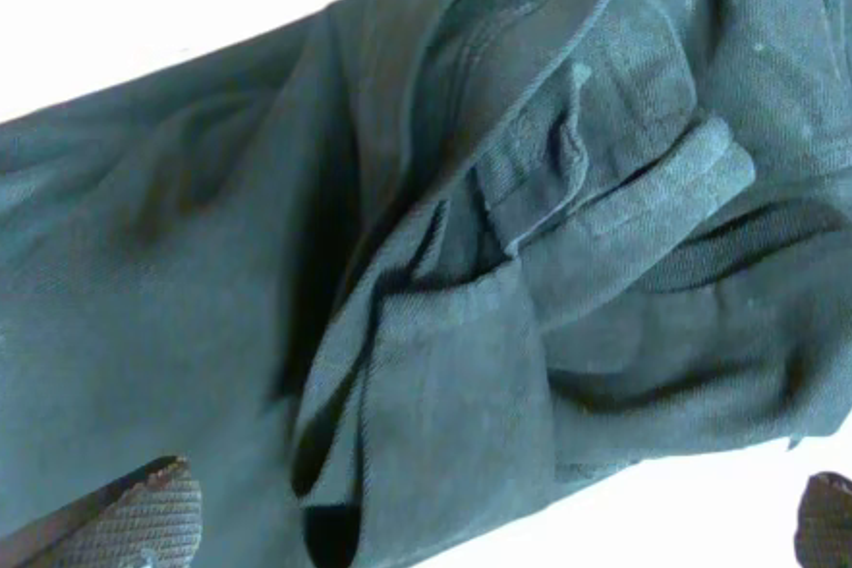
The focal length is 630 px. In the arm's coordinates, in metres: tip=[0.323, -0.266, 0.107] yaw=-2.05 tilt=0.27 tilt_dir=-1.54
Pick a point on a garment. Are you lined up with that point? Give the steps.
Garment: at (458, 252)
Where the gripper would land: (416, 265)
Error right in the image ≈ 0.009 m
Error up in the image ≈ 0.010 m
Image right, in the arm's axes = (cos(yaw), sin(yaw)) = (cos(-2.05), sin(-2.05)) = (-0.461, -0.887)
Image up, in the arm's axes = (-sin(yaw), cos(yaw)) = (0.887, -0.461)
Move = error right × image right + error up × image up = 0.009 × (-0.461, -0.887) + 0.010 × (0.887, -0.461) = (0.005, -0.013) m
Goal = tip + move = (0.323, -0.266) + (0.005, -0.013) = (0.328, -0.279) m
Distance to move = √(0.005² + (-0.013)²) = 0.014 m
Lined up (within 0.02 m)? 0.014 < 0.02, so yes
